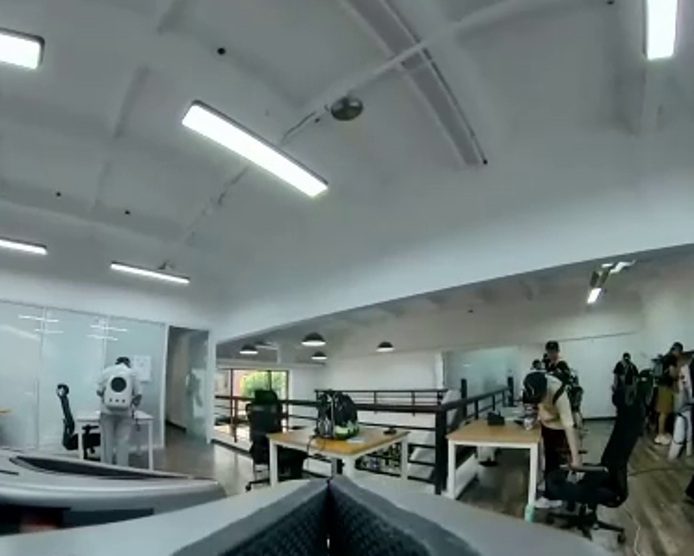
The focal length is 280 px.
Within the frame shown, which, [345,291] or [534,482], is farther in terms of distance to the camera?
[345,291]

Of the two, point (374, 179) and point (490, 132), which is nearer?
point (490, 132)

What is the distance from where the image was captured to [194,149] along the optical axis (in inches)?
108.44

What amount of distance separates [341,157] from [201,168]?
1580mm

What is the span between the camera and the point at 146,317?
13.579ft

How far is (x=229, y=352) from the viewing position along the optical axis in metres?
4.954

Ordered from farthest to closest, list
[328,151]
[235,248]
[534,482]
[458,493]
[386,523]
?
[235,248]
[328,151]
[458,493]
[534,482]
[386,523]

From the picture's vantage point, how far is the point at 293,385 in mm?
4815

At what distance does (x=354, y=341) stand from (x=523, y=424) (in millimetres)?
3412

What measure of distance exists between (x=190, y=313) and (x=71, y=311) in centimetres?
204.9

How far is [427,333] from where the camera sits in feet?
15.966

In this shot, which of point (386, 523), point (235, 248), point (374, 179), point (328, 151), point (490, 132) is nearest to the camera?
point (386, 523)

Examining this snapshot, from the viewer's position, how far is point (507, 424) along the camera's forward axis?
2.344 m

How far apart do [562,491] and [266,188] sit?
4.169 meters

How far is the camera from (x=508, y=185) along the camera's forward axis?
8.360ft

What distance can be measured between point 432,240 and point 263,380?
12.384 ft

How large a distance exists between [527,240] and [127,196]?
4.627 meters

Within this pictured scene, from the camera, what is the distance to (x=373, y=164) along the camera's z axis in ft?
10.195

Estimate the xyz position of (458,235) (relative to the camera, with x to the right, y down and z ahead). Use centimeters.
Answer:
(110.1, -44.7, 274.3)

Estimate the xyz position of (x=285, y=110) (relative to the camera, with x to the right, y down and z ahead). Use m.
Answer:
(-0.540, -1.562, 2.466)

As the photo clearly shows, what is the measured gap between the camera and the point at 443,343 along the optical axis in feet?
15.405

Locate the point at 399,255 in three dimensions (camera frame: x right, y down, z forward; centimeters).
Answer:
(56.9, -25.2, 310.4)

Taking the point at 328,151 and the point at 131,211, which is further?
the point at 131,211
